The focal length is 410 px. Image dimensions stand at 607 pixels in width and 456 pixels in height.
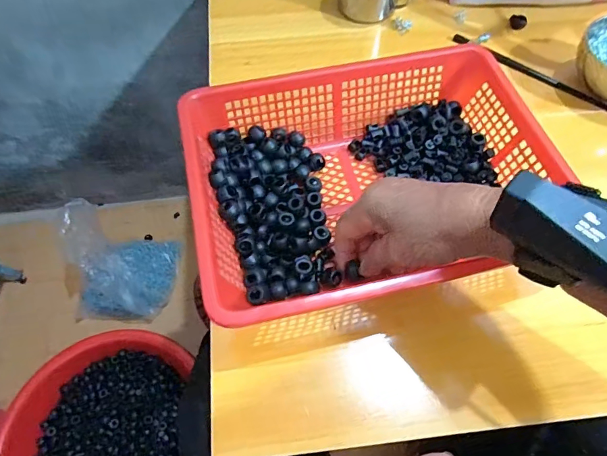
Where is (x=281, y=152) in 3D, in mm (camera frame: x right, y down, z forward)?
(-21, -73, 396)

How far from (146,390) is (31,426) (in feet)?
0.614

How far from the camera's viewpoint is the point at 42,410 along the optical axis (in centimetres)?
68.6

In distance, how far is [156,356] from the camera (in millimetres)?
739

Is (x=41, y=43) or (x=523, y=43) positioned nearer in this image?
(x=523, y=43)

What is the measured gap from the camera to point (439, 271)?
28.6 centimetres

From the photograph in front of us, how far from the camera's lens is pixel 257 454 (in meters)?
0.298

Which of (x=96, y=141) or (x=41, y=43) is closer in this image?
(x=41, y=43)

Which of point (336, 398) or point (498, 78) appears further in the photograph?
point (498, 78)

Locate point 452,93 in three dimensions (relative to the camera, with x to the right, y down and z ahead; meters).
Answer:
(0.153, -0.138, 0.424)

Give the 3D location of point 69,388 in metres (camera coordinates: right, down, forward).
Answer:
(-0.414, 0.283, 0.714)

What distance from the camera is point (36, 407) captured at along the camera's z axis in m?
0.680

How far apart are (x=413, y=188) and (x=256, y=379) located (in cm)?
18.7

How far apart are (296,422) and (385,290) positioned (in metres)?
0.124

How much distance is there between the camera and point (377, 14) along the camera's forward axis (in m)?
0.536

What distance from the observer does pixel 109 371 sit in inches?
28.55

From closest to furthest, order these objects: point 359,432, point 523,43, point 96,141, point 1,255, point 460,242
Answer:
1. point 460,242
2. point 359,432
3. point 523,43
4. point 96,141
5. point 1,255

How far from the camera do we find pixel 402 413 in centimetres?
31.2

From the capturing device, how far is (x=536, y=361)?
329 mm

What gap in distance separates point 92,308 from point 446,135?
773mm

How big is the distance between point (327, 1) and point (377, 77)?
22.2 centimetres

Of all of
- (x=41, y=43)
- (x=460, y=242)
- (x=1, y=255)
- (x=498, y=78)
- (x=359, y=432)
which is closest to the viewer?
(x=460, y=242)

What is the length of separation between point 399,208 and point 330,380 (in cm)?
14.7
